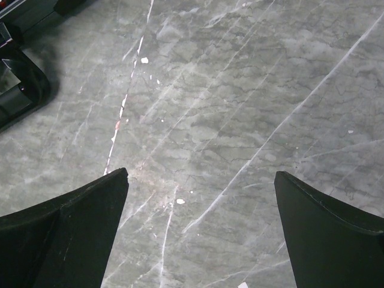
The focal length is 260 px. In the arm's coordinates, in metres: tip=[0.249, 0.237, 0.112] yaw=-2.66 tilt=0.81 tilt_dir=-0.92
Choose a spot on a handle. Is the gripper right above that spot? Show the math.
Handle: pixel (13, 102)
Going straight down, the gripper lands at: (222, 154)
Error right in the picture ≈ -0.205 m
Error up in the picture ≈ 0.050 m
Picture right, in the arm's axes = (cos(yaw), sin(yaw)) = (cos(-2.66), sin(-2.66)) = (-0.886, -0.463)
Picture up, in the arm's axes = (-sin(yaw), cos(yaw)) = (0.463, -0.886)
Move = error right × picture right + error up × picture up = -0.205 × (-0.886, -0.463) + 0.050 × (0.463, -0.886) = (0.205, 0.051) m
New position = tip + move = (0.249, 0.237) + (0.205, 0.051) = (0.454, 0.288) m
Length of the move = √(0.205² + 0.051²) = 0.211 m
Lined up (within 0.02 m)? 0.211 ≥ 0.02, so no
